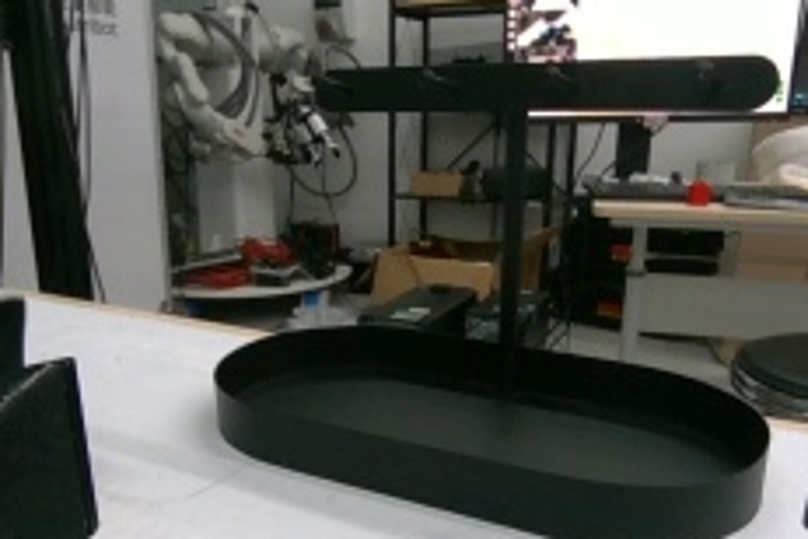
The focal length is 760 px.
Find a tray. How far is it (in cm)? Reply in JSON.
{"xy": [575, 449], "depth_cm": 40.5}
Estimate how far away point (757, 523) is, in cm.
33.0
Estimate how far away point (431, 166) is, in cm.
346.7
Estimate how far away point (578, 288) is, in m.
2.927
